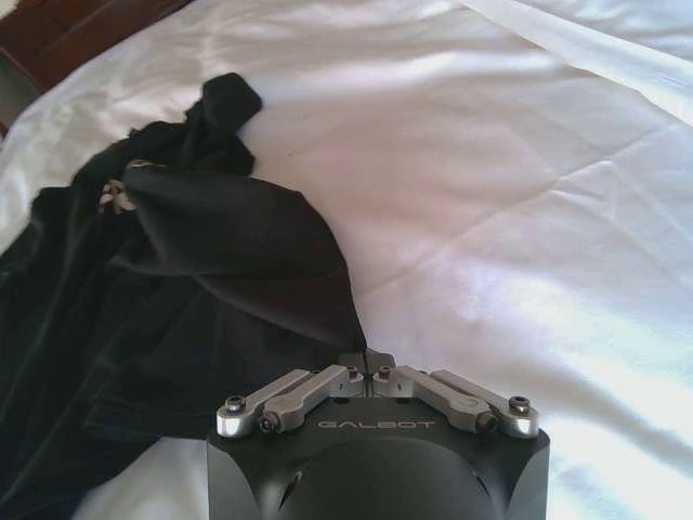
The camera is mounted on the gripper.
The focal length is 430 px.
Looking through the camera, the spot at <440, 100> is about 0.372 m away.
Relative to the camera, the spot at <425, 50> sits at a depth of 0.431 m.
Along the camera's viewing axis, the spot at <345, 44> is 0.536 m out.
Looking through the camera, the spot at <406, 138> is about 0.363 m away.
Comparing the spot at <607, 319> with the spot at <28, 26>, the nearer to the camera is the spot at <607, 319>.
